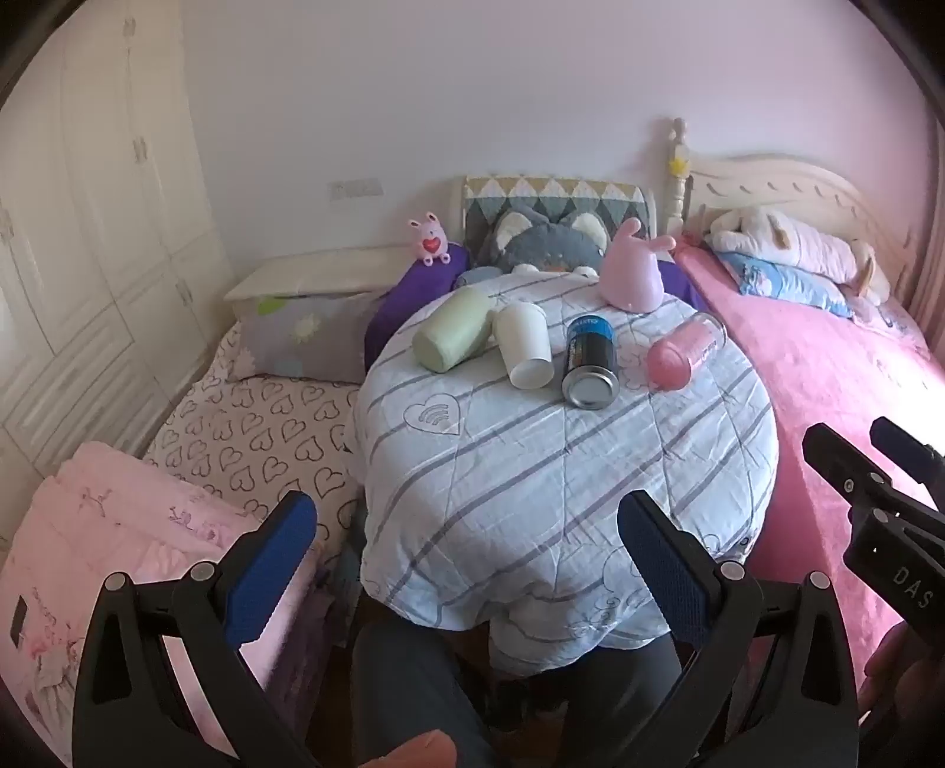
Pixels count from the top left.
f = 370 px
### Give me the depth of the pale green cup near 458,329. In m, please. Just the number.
0.443

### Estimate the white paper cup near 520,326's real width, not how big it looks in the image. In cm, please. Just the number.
5.9

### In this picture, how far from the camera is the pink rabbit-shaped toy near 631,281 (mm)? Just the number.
516

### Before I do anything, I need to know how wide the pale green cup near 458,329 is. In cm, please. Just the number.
7.5

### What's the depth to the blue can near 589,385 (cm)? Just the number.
37.3

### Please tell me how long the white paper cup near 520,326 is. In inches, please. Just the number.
4.3

